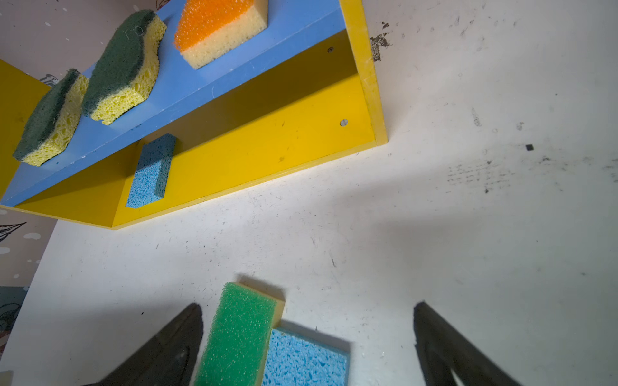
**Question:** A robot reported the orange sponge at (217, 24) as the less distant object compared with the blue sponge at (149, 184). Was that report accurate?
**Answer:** yes

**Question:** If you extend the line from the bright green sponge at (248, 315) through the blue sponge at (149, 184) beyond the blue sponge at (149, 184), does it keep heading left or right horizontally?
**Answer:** left

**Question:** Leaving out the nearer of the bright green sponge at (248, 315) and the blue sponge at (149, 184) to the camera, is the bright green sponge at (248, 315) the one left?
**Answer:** no

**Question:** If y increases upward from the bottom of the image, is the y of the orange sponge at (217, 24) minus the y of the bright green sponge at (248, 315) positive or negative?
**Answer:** positive

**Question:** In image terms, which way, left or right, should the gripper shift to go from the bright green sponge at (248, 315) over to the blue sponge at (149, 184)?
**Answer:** left

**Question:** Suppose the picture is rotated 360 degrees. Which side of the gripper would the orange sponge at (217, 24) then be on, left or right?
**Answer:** left

